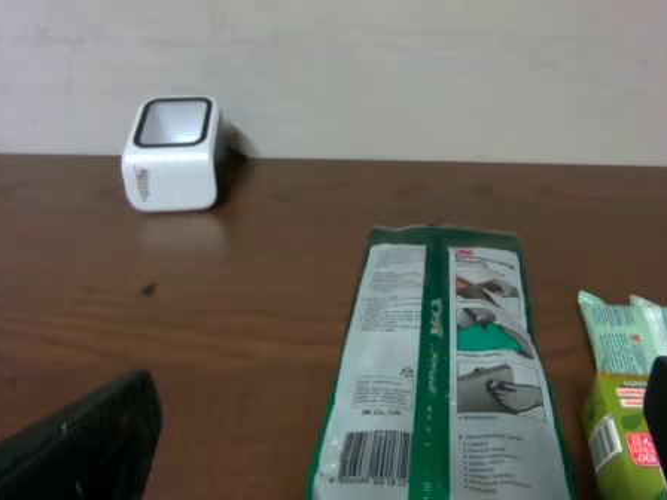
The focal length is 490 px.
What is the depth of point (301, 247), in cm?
44.6
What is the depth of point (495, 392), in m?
0.281
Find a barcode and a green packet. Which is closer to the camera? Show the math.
Barcode: pixel (375, 453), depth ≈ 25.2 cm
Green packet: pixel (640, 331), depth ≈ 31.9 cm
Compare the depths: 25.2 < 31.9
Closer: barcode
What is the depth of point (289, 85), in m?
0.577
